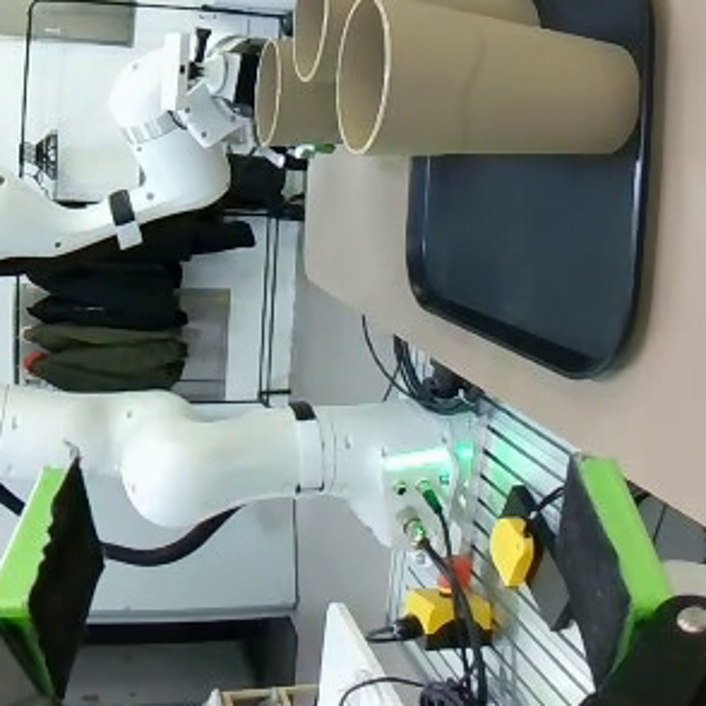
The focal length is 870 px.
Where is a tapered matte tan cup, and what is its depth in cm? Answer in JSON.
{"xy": [435, 80], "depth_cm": 42.0}
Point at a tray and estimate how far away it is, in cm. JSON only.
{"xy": [522, 241], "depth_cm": 60.3}
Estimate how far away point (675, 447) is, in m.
0.425
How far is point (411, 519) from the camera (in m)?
0.978
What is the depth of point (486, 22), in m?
0.442
